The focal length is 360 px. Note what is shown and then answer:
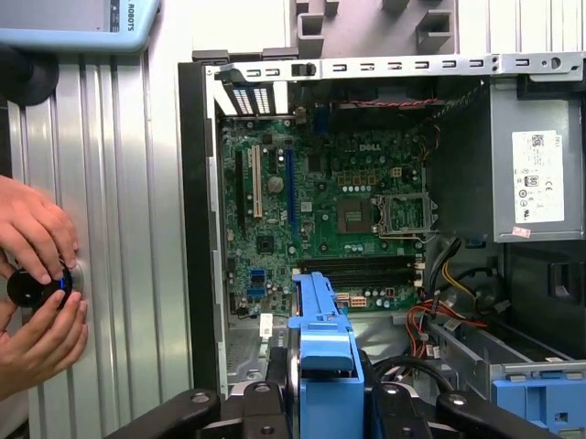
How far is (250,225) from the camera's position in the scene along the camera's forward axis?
444 mm

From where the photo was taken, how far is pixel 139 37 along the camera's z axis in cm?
42.1

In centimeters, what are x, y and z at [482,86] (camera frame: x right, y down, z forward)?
(16.6, -12.1, 31.3)

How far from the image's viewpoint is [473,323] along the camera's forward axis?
406 millimetres

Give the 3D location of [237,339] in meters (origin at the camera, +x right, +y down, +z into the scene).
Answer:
(-0.064, 0.133, 0.417)

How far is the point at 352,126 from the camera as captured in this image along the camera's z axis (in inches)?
14.88

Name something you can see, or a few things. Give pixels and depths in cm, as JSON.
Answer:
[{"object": "motherboard", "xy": [339, 210], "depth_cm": 44.3}]

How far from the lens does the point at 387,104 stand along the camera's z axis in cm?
29.5

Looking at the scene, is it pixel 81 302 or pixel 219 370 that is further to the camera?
pixel 81 302

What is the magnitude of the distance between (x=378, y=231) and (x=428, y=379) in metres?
0.177

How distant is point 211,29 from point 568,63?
38.4 cm

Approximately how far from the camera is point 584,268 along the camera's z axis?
305 mm

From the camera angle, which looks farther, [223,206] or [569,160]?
[223,206]

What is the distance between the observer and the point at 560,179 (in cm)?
30.5

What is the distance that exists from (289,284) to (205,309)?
0.169 metres

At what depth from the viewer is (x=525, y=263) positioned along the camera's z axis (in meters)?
0.416

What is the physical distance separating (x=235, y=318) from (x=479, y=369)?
272 millimetres

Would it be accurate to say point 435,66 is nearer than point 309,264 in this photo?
Yes
